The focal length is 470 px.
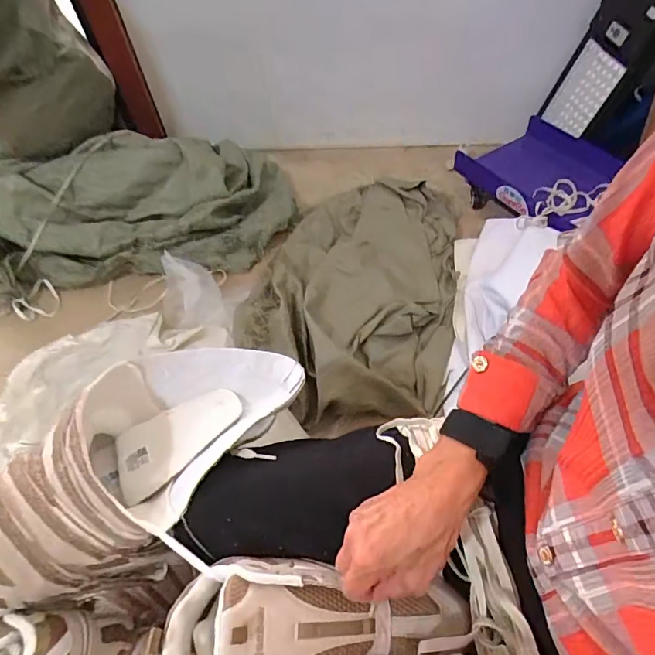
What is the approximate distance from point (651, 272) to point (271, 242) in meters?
1.012

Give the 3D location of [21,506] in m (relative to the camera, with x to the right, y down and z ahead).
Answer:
(-0.246, 0.148, 0.406)

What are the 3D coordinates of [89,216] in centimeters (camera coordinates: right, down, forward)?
(-50.9, -23.7, 111.8)

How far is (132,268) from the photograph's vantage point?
1144 mm

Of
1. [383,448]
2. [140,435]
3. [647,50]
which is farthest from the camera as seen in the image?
[647,50]

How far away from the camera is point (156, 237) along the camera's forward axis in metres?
1.105

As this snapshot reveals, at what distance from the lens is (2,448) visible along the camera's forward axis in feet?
2.663

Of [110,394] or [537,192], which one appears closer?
[110,394]

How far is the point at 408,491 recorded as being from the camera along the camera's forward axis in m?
0.336

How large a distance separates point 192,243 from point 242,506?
82.4 cm

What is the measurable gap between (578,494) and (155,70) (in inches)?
59.97

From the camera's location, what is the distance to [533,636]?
0.304 m

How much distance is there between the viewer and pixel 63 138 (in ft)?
3.895

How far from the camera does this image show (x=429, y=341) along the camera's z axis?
95.3 cm

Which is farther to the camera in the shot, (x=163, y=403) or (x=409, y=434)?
(x=163, y=403)

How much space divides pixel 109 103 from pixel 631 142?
1.319 m

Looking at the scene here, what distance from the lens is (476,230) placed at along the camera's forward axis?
1.220 m

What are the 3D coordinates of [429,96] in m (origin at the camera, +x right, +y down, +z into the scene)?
(0.322, -0.704, 1.477)

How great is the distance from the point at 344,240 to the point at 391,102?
561 millimetres

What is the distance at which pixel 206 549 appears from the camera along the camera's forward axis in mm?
401

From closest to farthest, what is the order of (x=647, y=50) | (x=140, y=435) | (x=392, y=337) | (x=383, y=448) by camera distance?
(x=383, y=448), (x=140, y=435), (x=392, y=337), (x=647, y=50)

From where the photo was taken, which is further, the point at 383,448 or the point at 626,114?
the point at 626,114

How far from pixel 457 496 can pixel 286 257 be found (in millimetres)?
825
